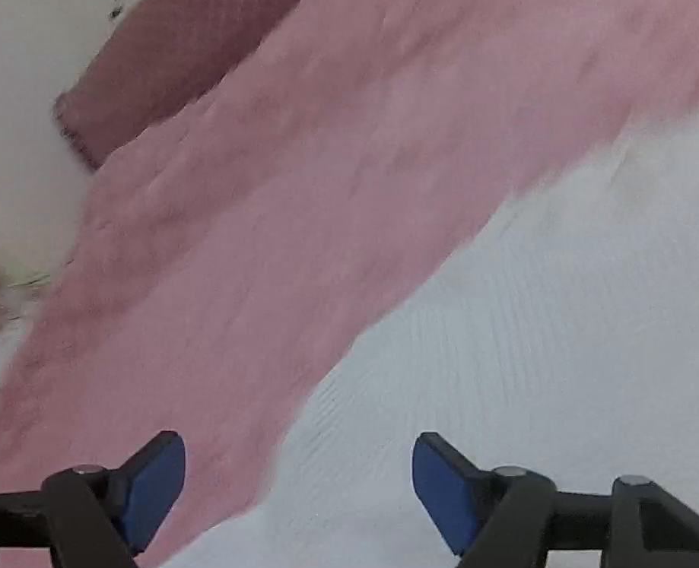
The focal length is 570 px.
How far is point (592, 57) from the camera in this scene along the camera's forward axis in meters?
0.436

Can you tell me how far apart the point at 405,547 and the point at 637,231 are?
188 millimetres

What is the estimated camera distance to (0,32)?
4.868 ft

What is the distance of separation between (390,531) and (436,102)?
504 mm

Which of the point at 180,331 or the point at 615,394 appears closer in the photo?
the point at 615,394

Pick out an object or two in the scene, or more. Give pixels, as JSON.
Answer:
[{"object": "blanket", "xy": [294, 166]}]

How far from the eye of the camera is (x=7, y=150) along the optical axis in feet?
4.699

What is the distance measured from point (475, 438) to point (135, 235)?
2.958 feet

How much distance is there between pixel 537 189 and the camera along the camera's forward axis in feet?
1.152

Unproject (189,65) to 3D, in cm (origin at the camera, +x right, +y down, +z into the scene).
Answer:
(-41.5, -59.1, 139.8)

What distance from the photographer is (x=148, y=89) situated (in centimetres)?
147.2

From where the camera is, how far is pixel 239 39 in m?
1.320

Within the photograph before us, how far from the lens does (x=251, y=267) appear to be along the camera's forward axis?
0.640m

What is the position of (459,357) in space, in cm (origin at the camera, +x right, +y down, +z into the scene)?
(5.7, 3.7, 28.7)

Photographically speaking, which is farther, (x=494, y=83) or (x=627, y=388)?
(x=494, y=83)

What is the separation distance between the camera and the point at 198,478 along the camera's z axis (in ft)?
1.234

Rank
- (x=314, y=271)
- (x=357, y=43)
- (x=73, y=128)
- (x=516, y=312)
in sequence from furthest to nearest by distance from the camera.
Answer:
(x=73, y=128)
(x=357, y=43)
(x=314, y=271)
(x=516, y=312)

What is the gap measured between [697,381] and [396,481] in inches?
5.58
